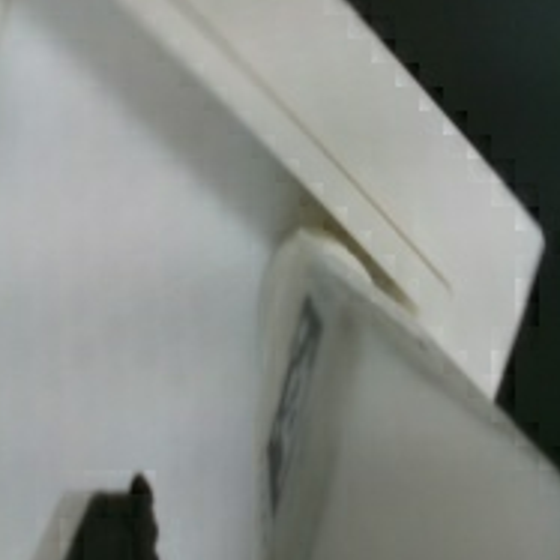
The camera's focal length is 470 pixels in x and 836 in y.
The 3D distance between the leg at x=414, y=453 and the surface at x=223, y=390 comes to 9.4 cm.
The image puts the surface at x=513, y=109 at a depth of 15.2 cm.
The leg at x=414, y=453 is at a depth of 6.5 cm.
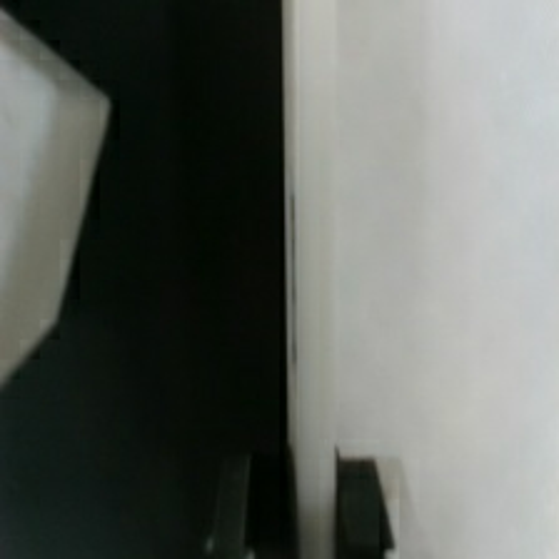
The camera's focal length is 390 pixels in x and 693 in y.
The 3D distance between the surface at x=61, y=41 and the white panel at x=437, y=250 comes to 9.3 cm.
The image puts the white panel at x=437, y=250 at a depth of 10.6 cm.
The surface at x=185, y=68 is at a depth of 8.3 cm.
